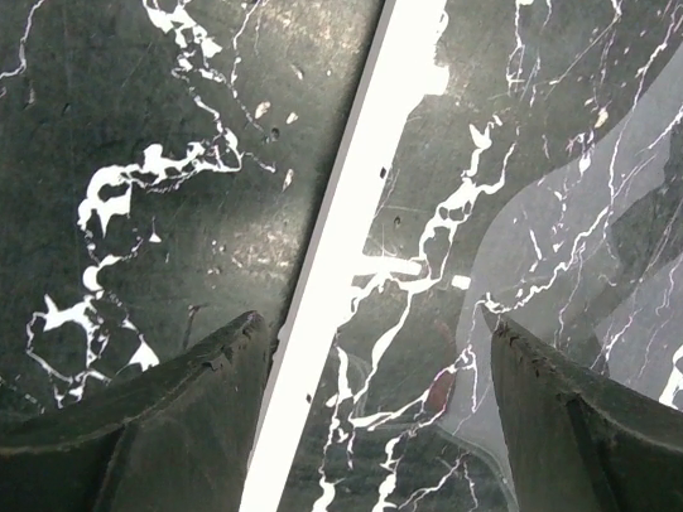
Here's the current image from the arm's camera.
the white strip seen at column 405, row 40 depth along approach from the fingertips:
117mm
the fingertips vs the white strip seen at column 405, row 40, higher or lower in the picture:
lower
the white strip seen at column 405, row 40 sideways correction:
right 10mm
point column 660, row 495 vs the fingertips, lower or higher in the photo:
lower
